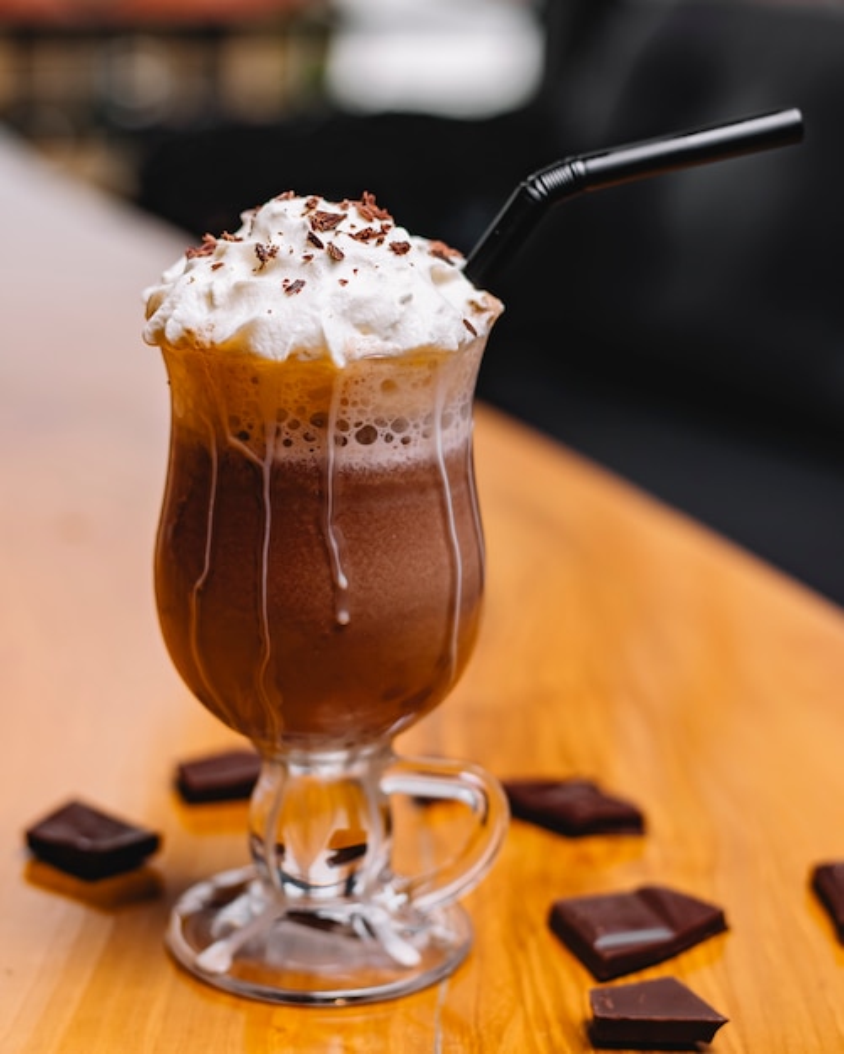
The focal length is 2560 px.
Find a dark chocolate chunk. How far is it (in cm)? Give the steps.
Position in the image: (632, 928)
Opposite edges: (555, 933), (725, 920)
Span in the image = √((725 − 555)² + (933 − 920)²) = 170 px
Real span ≈ 3.8 cm
Depth = focal length × real span ÷ span in the image = 2560 × 3.8 ÷ 170 = 57.2 cm
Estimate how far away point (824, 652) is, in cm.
75.0
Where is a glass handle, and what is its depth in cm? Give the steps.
Position in the image: (474, 842)
Opposite edges: (445, 760), (455, 899)
Span in the image = √((455 − 445)² + (899 − 760)²) = 139 px
Real span ≈ 3.2 cm
Depth = focal length × real span ÷ span in the image = 2560 × 3.2 ÷ 139 = 58.9 cm
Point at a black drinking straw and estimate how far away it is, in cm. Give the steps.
Position in the image: (617, 174)
Opposite edges: (469, 255), (795, 110)
Span in the image = √((795 − 469)² + (255 − 110)²) = 357 px
Real span ≈ 7.8 cm
Depth = focal length × real span ÷ span in the image = 2560 × 7.8 ÷ 357 = 55.9 cm
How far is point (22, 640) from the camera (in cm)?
72.6
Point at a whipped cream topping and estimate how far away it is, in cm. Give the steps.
Position in the image: (319, 287)
Opposite edges: (147, 290), (497, 300)
Span in the image = √((497 − 147)² + (300 − 290)²) = 350 px
Real span ≈ 7.2 cm
Depth = focal length × real span ÷ span in the image = 2560 × 7.2 ÷ 350 = 52.7 cm
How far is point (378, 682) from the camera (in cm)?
54.3
